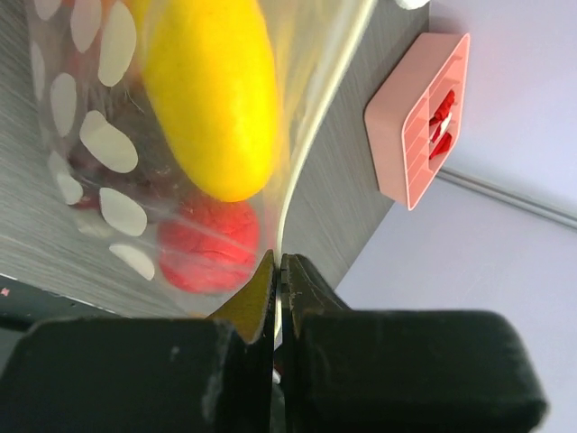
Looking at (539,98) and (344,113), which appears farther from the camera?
(539,98)

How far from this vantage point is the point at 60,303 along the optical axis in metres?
0.338

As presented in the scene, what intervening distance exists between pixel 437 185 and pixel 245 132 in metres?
0.941

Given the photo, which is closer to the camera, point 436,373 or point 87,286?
point 436,373

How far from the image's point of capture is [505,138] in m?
0.774

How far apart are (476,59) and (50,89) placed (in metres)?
0.699

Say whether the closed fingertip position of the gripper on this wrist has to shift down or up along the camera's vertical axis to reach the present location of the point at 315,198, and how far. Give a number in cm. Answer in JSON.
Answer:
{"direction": "up", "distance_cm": 5.4}

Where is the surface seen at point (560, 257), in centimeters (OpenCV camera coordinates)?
(62.7, 9.0, 81.0)

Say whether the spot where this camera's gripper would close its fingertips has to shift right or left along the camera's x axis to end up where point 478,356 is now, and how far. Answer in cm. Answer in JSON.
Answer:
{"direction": "right", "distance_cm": 2.1}

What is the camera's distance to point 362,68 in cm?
55.3

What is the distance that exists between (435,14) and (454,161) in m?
0.418

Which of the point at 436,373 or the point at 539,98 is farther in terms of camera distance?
the point at 539,98

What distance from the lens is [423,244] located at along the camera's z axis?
92.0cm

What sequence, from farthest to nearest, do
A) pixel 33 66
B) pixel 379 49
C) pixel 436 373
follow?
pixel 379 49
pixel 33 66
pixel 436 373

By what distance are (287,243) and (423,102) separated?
0.357m

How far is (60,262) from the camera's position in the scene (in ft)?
1.033

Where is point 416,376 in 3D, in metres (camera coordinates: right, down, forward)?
(0.011, 0.014, 0.031)

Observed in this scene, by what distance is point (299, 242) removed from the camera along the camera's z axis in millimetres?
639

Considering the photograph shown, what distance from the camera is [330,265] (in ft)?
2.626

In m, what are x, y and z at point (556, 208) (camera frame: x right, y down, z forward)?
(0.645, -0.023, 0.845)

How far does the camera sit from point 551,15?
1.730 ft

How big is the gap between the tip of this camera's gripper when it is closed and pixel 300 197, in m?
0.431

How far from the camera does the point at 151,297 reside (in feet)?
1.377

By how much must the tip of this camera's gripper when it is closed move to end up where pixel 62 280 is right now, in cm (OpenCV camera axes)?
(-20.6, 4.0, 17.5)

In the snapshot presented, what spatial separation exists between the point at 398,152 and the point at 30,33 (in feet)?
1.774

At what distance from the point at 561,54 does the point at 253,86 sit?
0.647 metres

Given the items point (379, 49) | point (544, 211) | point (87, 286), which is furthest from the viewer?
point (544, 211)
